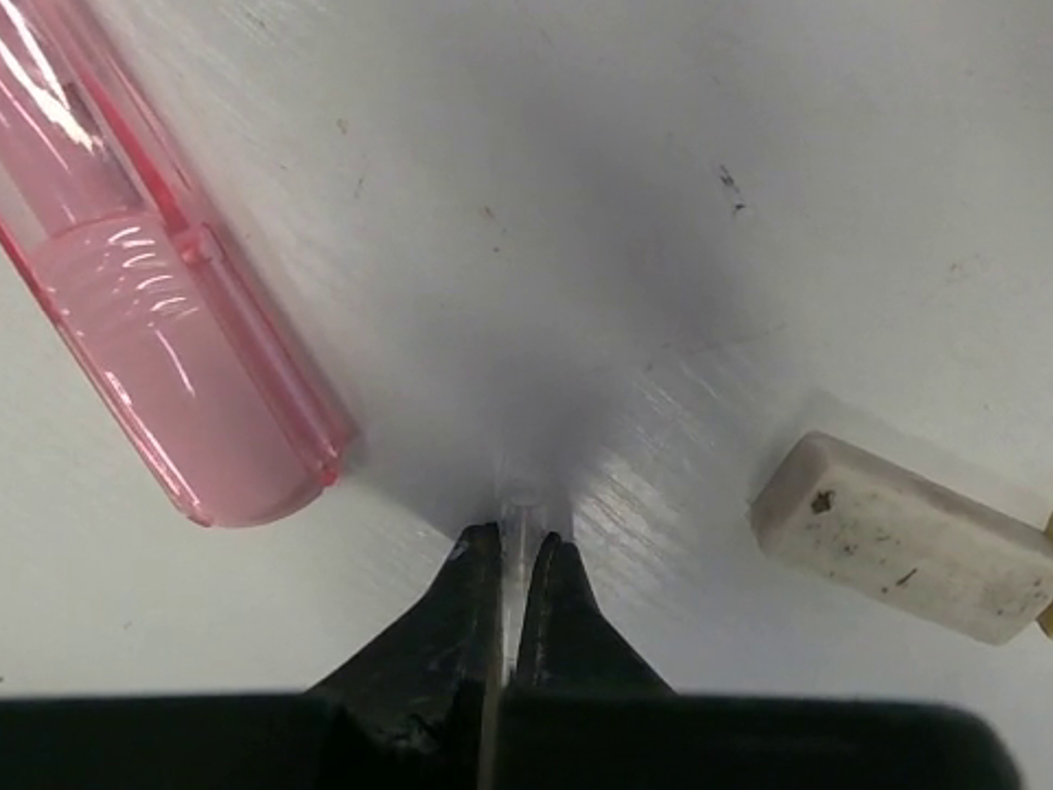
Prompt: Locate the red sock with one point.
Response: no red sock visible

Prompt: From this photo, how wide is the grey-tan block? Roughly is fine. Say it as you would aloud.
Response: two centimetres

